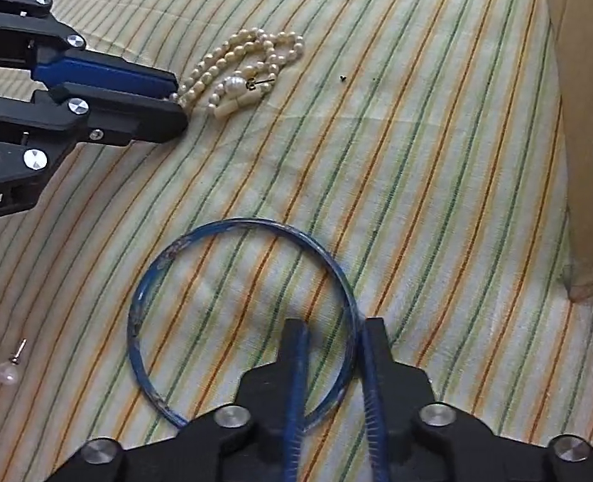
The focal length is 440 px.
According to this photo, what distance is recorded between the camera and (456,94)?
0.138 meters

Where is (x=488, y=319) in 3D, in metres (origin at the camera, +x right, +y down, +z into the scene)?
(0.053, 0.023, 0.113)

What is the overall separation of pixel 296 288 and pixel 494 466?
0.077m

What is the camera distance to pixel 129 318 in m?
0.132

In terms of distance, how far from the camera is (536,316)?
4.35 inches

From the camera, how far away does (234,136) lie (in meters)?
0.148

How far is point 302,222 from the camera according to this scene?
0.435 feet

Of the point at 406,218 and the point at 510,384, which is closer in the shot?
the point at 510,384

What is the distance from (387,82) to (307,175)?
1.79 inches

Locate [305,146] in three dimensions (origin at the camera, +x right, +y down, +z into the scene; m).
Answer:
(0.003, -0.031, 0.141)

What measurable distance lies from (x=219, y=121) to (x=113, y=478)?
0.399 feet

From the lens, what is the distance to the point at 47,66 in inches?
4.91

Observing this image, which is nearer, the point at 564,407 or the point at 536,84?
the point at 564,407

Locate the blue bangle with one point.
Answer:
[229, 309]

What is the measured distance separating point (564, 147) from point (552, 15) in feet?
0.202

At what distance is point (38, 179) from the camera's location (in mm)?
106

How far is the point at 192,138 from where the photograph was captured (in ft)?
0.498
